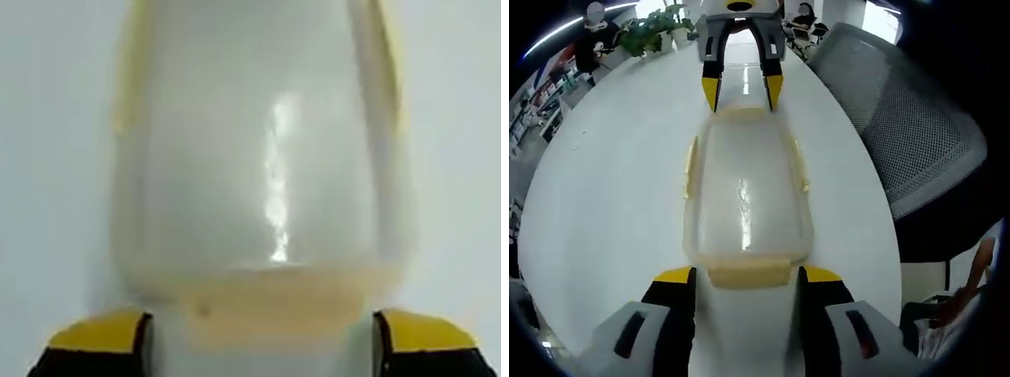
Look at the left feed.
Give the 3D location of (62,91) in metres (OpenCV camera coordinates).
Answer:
(-0.085, -0.041, 0.167)

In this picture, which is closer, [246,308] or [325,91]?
[246,308]

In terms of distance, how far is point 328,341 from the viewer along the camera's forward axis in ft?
0.463

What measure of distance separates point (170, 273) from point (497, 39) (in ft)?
0.638

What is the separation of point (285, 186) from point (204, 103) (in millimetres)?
48

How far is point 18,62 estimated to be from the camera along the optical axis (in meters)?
0.172

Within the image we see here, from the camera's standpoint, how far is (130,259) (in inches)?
5.83

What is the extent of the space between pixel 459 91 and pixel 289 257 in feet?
0.357

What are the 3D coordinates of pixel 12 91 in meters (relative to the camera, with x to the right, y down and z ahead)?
(-0.114, -0.042, 0.167)

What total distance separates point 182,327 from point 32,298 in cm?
6.2

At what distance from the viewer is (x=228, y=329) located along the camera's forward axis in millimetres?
142

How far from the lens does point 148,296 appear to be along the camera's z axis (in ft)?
0.476

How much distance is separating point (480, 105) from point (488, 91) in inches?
0.40

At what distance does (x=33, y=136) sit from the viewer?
16.2 centimetres

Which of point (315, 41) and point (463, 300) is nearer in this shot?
point (463, 300)

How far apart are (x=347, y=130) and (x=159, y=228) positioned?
8.4 cm

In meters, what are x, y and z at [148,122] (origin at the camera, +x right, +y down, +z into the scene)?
(-0.042, -0.026, 0.163)

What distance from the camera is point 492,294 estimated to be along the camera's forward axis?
144 millimetres

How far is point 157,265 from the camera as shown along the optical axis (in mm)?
147

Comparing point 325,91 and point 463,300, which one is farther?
point 325,91

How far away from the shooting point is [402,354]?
8.7 centimetres
